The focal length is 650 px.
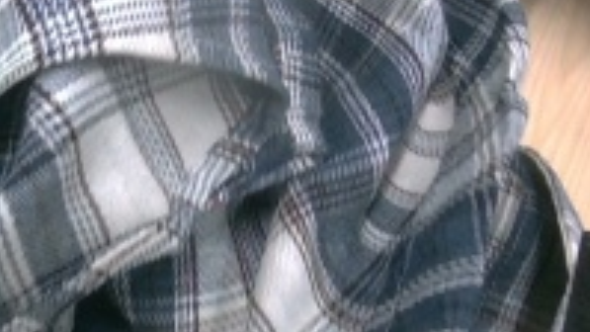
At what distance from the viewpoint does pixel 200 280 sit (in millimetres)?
153

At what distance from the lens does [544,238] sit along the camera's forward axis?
0.198 meters

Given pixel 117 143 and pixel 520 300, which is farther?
pixel 520 300

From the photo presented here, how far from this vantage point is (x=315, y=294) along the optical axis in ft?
0.519

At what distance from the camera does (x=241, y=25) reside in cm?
14.1

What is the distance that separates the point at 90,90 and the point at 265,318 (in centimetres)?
6.5

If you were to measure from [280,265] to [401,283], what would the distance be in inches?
1.14

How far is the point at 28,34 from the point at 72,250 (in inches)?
1.63

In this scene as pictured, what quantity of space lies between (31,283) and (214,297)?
0.050 meters

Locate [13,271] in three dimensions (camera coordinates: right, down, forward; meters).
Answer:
(-0.051, 0.019, 0.110)

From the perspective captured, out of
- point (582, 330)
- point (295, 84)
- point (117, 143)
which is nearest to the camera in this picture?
point (582, 330)

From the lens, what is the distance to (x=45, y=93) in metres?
0.111

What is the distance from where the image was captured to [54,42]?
0.113m

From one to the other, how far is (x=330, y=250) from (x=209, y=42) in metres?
0.063

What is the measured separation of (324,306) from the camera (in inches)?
6.26

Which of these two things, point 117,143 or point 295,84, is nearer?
point 117,143

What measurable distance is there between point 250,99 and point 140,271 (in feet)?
0.158

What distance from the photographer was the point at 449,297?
142 millimetres

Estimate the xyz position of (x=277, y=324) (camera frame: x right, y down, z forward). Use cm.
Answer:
(-0.4, 3.7, 14.7)

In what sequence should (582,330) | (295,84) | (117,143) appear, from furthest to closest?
1. (295,84)
2. (117,143)
3. (582,330)

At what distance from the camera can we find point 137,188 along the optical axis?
12.7 centimetres

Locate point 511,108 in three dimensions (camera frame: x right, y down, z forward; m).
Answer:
(0.055, -0.015, 0.180)

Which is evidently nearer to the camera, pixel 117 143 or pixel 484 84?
pixel 117 143
